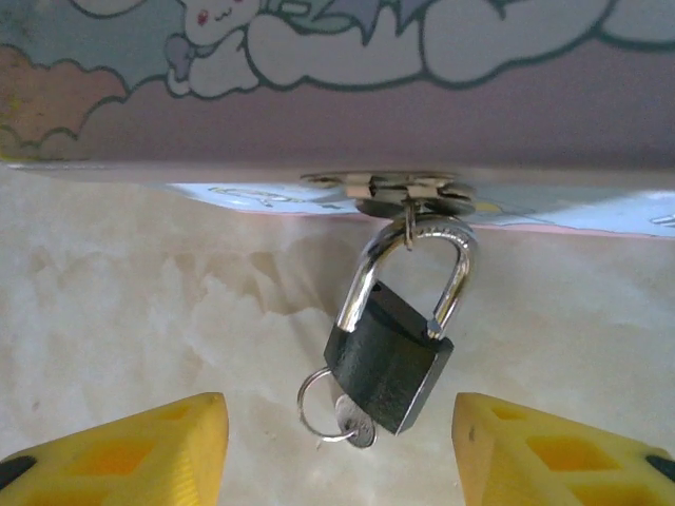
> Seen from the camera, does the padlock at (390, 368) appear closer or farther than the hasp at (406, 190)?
Farther
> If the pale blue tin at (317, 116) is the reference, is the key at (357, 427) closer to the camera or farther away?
Farther
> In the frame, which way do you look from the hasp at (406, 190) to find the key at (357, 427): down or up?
Down
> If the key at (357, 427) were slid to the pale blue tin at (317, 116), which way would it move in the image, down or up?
Up
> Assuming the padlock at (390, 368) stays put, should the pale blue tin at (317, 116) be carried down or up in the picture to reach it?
Down
